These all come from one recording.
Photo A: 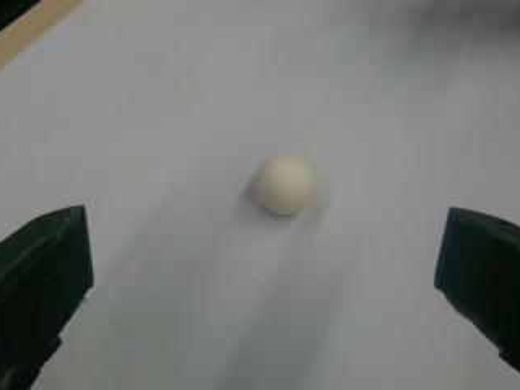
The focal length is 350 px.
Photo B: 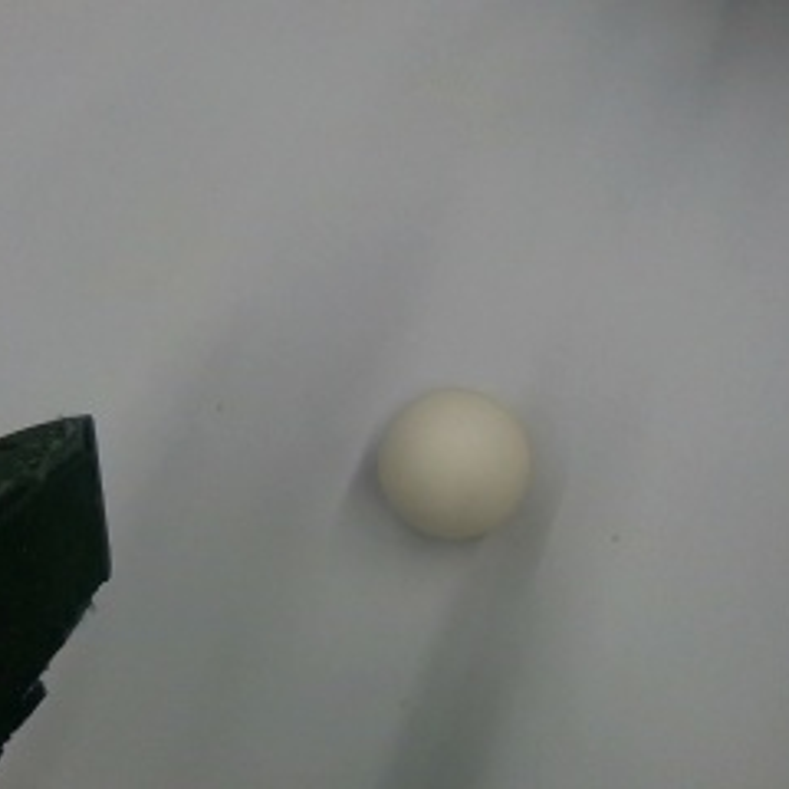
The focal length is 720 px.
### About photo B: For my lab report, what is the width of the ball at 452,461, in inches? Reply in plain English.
The estimated width of the ball at 452,461 is 1.6 in.

